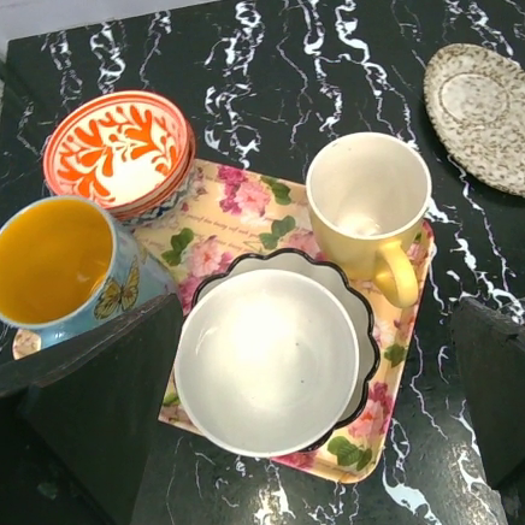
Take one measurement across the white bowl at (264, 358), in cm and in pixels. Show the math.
Actual size ≈ 11.3 cm
Opposite edges: (247, 456), (286, 271)
Size in the image = √((286 − 247)² + (456 − 271)²) = 189 px
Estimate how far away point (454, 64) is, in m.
0.465
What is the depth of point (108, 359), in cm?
9.9
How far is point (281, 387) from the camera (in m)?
0.337
